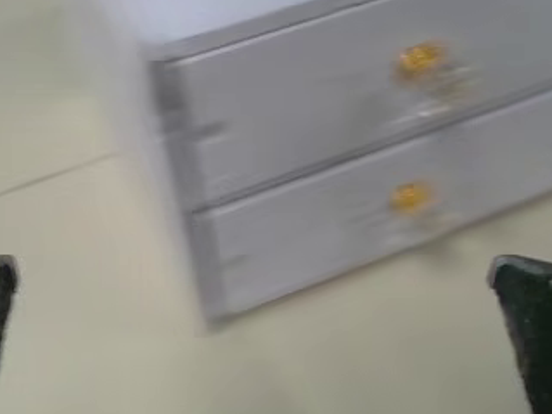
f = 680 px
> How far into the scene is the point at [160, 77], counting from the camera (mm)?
approx. 187 millimetres
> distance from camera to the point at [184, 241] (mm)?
approx. 228 millimetres
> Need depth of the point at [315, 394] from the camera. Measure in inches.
approx. 9.4 inches
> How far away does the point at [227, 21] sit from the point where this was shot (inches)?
approx. 7.5 inches
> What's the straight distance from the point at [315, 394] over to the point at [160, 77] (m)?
approx. 0.122 metres
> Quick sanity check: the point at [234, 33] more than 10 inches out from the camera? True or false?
false
